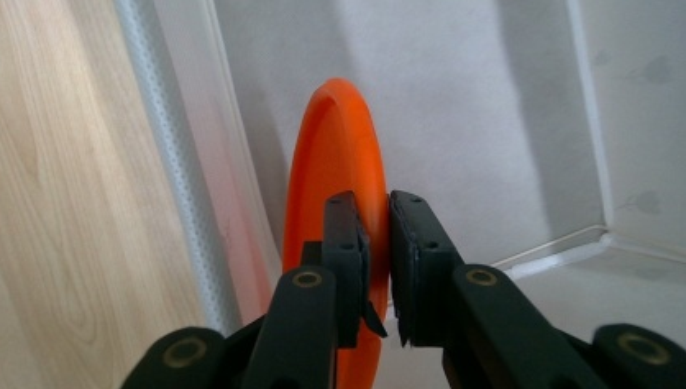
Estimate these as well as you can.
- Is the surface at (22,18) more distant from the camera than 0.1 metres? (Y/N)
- Y.
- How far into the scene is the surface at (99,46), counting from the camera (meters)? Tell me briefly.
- Close to 0.235 metres.
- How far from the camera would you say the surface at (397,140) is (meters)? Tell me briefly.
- Around 0.266 metres.
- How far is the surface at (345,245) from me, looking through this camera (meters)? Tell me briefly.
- Maybe 0.082 metres.
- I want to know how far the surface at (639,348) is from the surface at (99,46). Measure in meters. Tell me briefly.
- It's about 0.301 metres.
